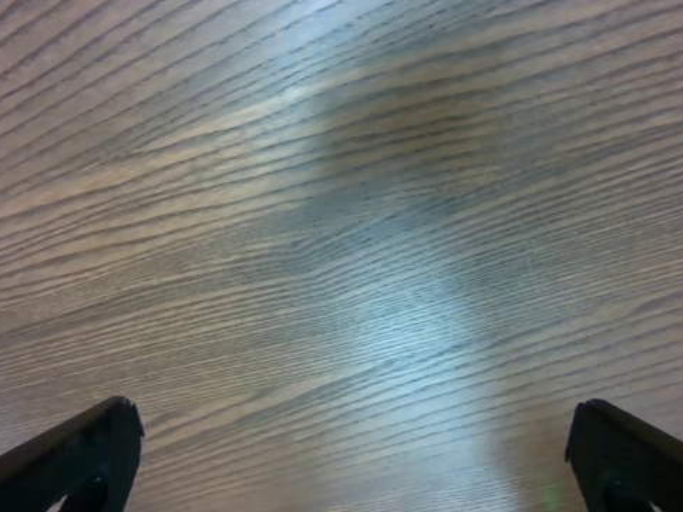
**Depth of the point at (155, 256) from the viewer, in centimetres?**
26 centimetres

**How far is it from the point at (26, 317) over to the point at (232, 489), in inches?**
7 inches

